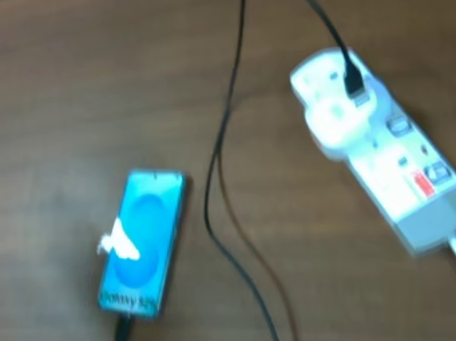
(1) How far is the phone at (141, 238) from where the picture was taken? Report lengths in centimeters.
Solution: roughly 43.2 centimeters
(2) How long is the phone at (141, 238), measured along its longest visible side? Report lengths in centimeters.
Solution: roughly 14.5 centimeters
